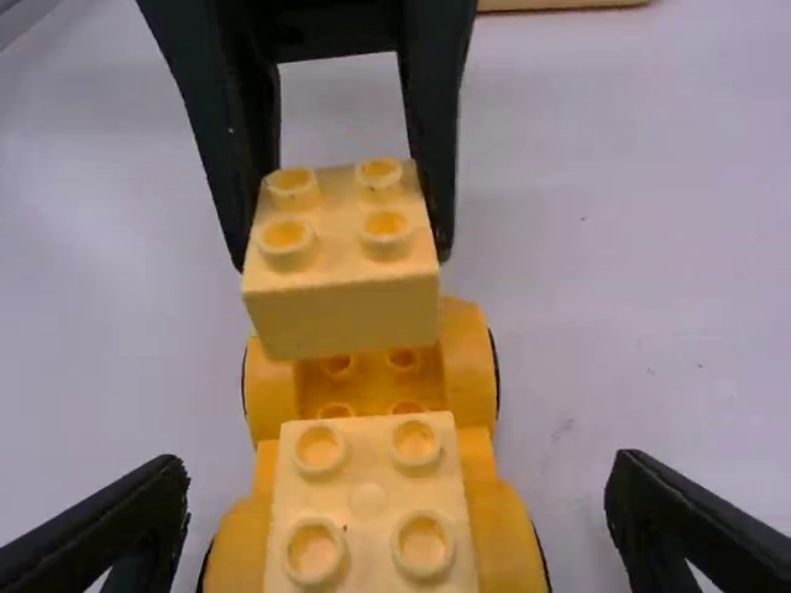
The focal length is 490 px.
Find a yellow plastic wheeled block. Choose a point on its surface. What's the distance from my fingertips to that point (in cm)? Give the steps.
Where the fingertips would meet: pixel (400, 479), depth ≈ 9.5 cm
Yellow plastic wheeled block: pixel (446, 376), depth ≈ 10.7 cm
Ahead = object depth − fingertip depth = 10.7 − 9.5 = 1.2 cm
Right of the fingertips ≈ 1.0 cm
Down from the fingertips ≈ -1.9 cm
Distance = √(ahead² + right² + down²) = √(1.2² + 1.0² + (-1.9)²) = 2.5 cm
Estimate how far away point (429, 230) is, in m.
0.084
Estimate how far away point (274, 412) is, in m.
0.105
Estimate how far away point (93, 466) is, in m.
0.127
